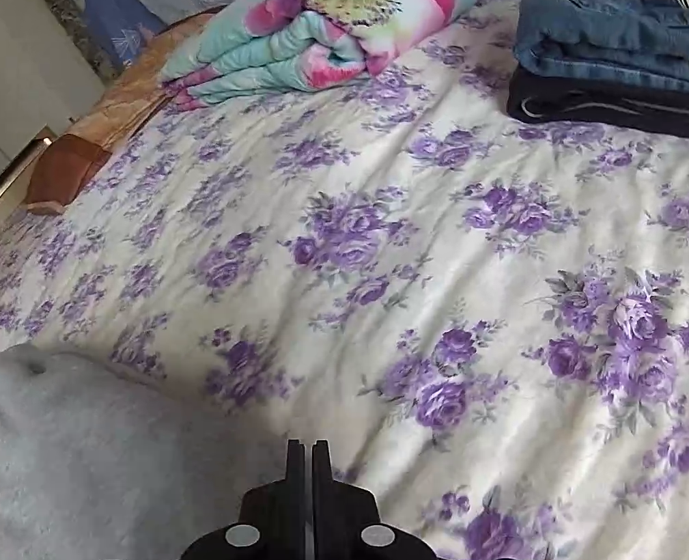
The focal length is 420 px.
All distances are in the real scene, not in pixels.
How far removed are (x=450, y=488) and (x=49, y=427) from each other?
18.1 centimetres

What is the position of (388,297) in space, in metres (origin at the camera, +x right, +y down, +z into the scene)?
(0.021, 0.008, 0.201)

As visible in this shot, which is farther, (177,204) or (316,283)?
(177,204)

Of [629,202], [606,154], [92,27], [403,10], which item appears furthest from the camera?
[92,27]

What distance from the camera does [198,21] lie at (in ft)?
2.383

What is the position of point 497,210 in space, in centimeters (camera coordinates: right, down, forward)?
(8.0, -3.8, 21.0)

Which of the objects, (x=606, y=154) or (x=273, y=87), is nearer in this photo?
(x=606, y=154)

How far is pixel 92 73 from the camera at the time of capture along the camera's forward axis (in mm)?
1342

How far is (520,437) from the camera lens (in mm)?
134

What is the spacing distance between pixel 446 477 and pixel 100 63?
1.814m

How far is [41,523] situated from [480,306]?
23.5 centimetres

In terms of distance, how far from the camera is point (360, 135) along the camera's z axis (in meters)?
0.292

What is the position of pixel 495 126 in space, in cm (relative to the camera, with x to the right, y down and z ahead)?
(10.3, -10.6, 26.1)

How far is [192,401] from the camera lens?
203mm

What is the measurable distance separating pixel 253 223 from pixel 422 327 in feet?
0.451

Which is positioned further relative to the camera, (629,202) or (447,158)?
(447,158)

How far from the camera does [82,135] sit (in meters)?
0.579

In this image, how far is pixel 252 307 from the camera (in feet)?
0.746

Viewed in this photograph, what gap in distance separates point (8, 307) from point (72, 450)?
16.27 inches

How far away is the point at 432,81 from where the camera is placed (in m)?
0.323

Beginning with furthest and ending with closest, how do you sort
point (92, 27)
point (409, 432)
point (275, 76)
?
point (92, 27)
point (275, 76)
point (409, 432)

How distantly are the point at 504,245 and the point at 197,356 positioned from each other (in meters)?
0.171

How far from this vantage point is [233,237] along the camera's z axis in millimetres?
267
